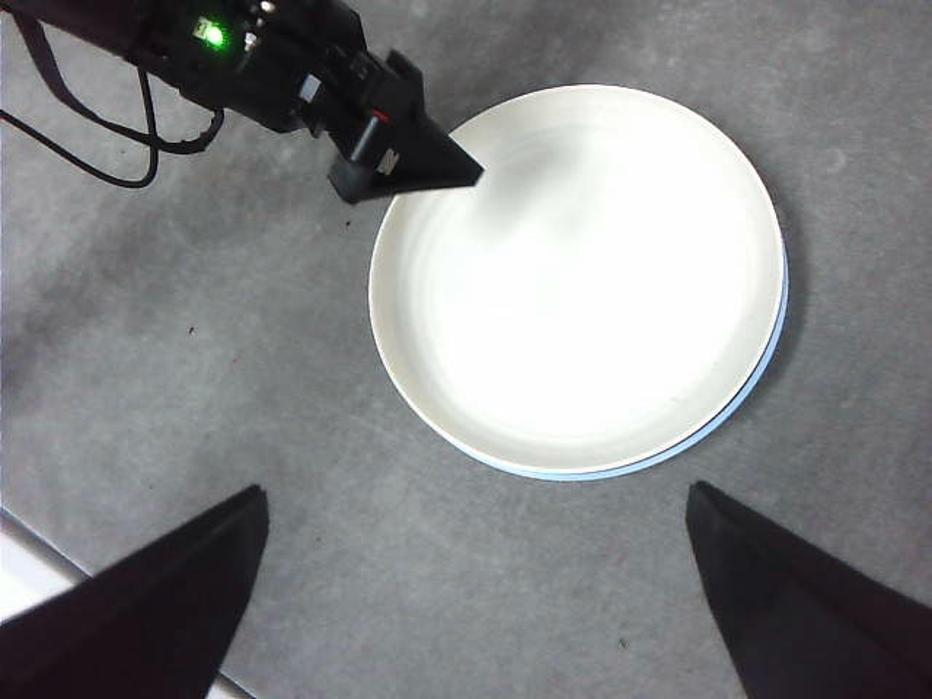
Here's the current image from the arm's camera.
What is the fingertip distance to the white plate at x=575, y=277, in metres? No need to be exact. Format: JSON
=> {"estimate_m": 0.25}
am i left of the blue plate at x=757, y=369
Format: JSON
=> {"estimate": true}
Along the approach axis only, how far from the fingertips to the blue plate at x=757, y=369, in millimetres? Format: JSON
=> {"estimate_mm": 165}
